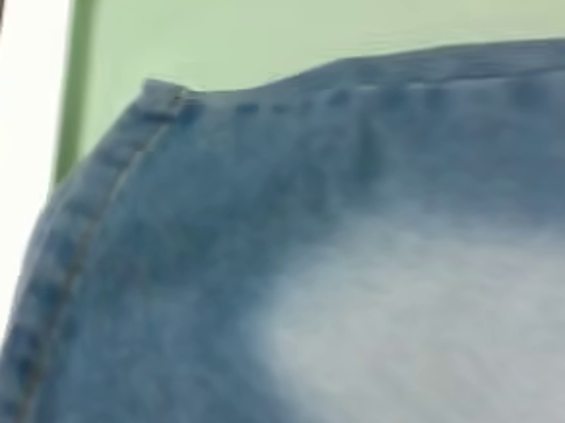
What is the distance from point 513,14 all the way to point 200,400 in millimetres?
211

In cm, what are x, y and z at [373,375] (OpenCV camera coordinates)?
(3.3, 6.0, 43.8)

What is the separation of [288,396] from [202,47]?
18.4 cm

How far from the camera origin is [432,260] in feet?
1.480

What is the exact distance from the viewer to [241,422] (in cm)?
45.0

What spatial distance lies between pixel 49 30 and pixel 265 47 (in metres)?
0.121

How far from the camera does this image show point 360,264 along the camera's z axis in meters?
0.460

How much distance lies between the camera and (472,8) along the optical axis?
1.705ft

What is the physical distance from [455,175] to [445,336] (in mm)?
67

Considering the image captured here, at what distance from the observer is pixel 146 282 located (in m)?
0.495

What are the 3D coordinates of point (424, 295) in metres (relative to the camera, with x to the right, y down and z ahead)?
(0.052, 0.031, 0.446)

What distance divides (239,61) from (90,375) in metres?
0.160

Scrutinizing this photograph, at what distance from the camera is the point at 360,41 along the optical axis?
1.730 ft

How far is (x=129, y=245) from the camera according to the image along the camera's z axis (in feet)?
1.660

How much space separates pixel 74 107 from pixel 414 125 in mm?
171

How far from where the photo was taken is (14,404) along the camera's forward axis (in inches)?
19.28

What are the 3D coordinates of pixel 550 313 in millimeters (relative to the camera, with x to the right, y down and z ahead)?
(94, 36, 427)

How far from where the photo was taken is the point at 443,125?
0.478 metres
